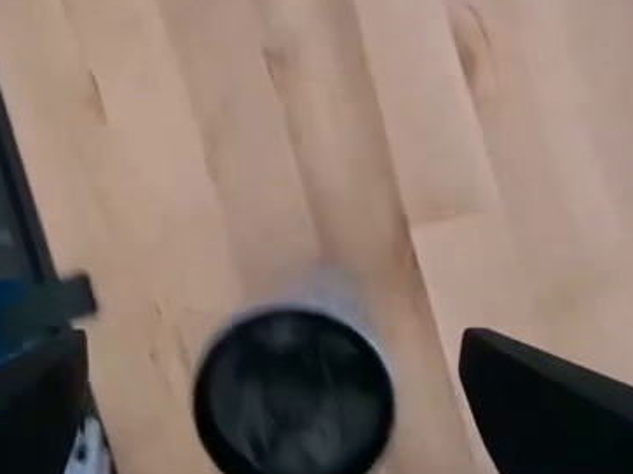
Determine whether the surface at (379,187) is located at a distance greater than 0.52 metres from the camera.
No.
Estimate, in the real 3D scene, the distance from the surface at (379,187) to the surface at (250,351). Answer in metres.
About 0.166 metres.
Is it the case that the surface at (37,457) is closer to the camera than the surface at (250,351)?
Yes.
